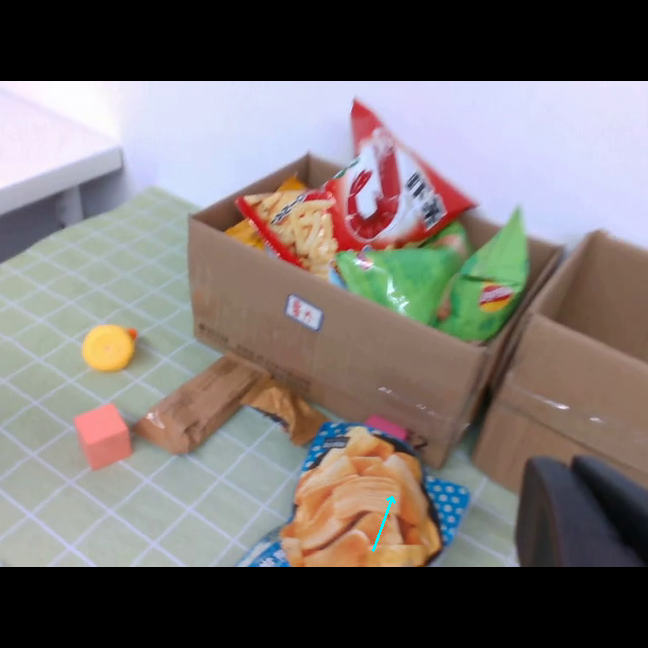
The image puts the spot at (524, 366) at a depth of 48.1 centimeters.
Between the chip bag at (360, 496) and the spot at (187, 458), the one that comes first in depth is the chip bag at (360, 496).
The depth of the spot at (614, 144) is 54.4 centimeters.
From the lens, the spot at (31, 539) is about 48.1 centimeters away.
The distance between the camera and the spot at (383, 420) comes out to 56.3 centimeters.
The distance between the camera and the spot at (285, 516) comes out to 52.1 centimeters.
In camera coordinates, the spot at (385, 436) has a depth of 51.0 centimeters.
